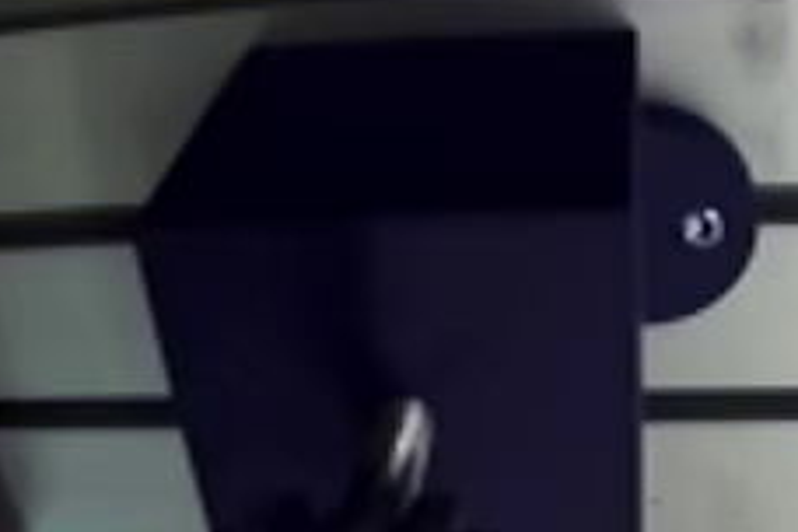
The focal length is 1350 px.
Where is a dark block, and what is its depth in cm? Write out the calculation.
Pixel: (386, 243)
Endpoints: (156, 317), (639, 309)
Size in pixels = sqrt((639 - 156)^2 + (317 - 309)^2) = 483 px
True size ≈ 7.4 cm
Distance from the camera = focal length * true size / size in pixels = 1350 * 7.4 / 483 = 20.7 cm
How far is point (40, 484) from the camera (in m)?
0.315
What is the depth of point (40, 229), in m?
0.276
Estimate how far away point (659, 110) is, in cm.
24.9
